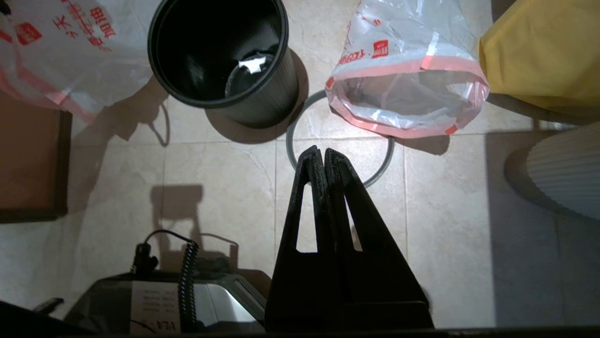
### How much deeper does the point at (253,176) sit in the image than the point at (446,60)? No need to be exact.
325 millimeters

### Please compute the straight-line distance between the point at (453,157) and the point at (71,177). No need to be exact.
1009 millimeters

### How far away from the viewer does the point at (526,61) sit? No need to be exact.
518 millimeters

### depth of the point at (155,161)
No need to be exact.
810 millimeters

### Depth check: which is nearer the camera, the point at (71,177) or the point at (453,157)?
the point at (453,157)

### 950 millimeters — is the point at (211,307) closer than that to the camera? Write 1 for yes and 0 for no.
1

